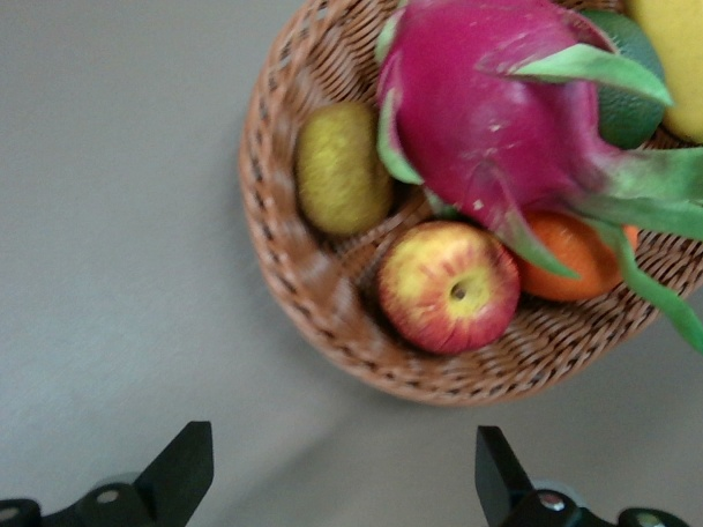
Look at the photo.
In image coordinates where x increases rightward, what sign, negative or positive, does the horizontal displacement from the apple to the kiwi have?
Negative
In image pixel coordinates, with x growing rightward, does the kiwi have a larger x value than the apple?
No
